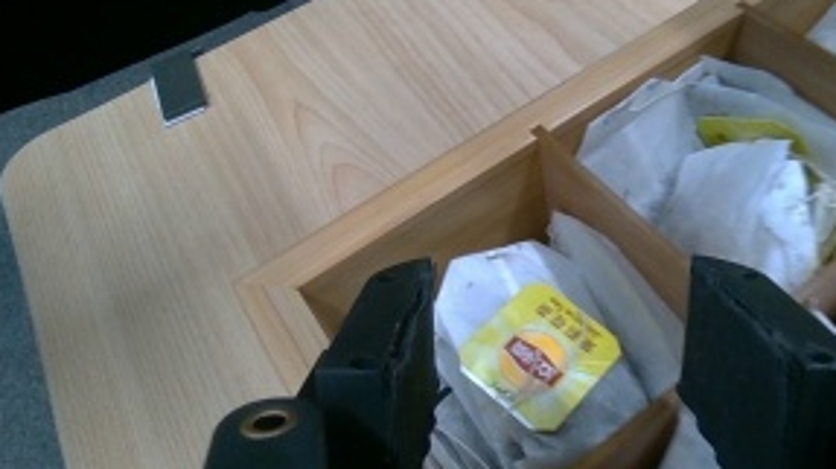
| the yellow-tagged tea bag at <540, 356> camera range | 14 cm. |
| gripper opening for the yellow-tagged tea bag at <540, 356> | 3 cm. |
